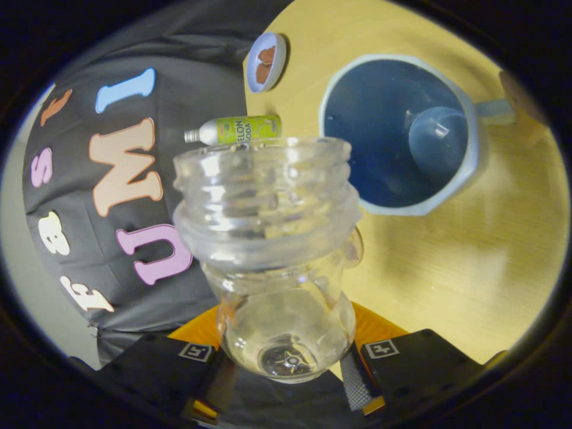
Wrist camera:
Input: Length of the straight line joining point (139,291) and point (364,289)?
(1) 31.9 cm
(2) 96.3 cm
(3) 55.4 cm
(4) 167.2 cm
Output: 2
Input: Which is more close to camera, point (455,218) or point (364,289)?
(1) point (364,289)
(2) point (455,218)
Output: 2
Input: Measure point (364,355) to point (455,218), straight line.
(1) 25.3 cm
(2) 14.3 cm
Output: 2
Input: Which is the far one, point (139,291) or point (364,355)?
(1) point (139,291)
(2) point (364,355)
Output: 1
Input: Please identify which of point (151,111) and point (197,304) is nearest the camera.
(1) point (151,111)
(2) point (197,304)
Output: 1
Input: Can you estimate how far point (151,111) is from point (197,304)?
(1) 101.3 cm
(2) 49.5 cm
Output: 1
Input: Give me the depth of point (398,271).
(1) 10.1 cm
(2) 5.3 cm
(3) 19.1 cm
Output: 3
